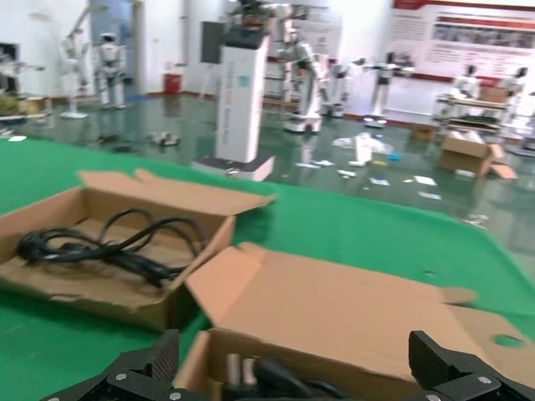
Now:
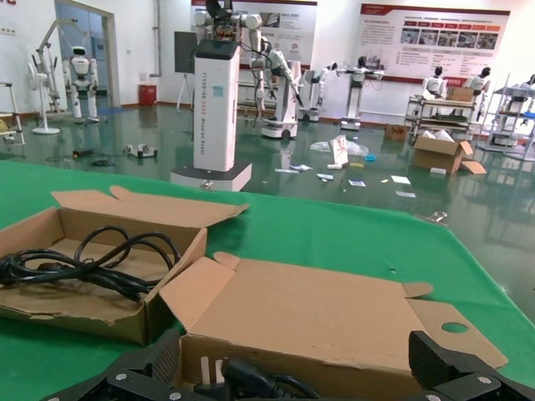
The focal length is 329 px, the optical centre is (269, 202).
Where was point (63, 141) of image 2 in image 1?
[90, 126]
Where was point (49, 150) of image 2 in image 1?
[76, 134]
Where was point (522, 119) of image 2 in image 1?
out of view
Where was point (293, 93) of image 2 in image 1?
[318, 87]
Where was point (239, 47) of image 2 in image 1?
[267, 37]
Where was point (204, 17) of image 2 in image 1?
[233, 6]
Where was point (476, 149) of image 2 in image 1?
[507, 153]
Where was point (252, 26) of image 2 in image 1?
[281, 15]
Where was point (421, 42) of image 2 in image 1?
[455, 39]
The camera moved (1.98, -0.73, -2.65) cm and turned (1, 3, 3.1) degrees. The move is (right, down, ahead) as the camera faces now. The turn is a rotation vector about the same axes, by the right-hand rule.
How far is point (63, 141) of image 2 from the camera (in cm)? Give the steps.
In image 1: (90, 126)
Lens distortion: small
With the camera's turn undone = (90, 126) rotated by (-1, -3, -3.1) degrees = (64, 140)
Disparity in x = 64 − 63 = 1 px, too small to triangulate
Depth by eye ≈ 430.0 cm
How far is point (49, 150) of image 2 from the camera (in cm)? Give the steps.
In image 1: (76, 134)
Lens distortion: small
With the camera's turn undone = (76, 134) rotated by (-1, -3, -3.1) degrees = (49, 149)
Disparity in y = 149 − 150 = -1 px, too small to triangulate
Depth by eye ≈ 385.4 cm
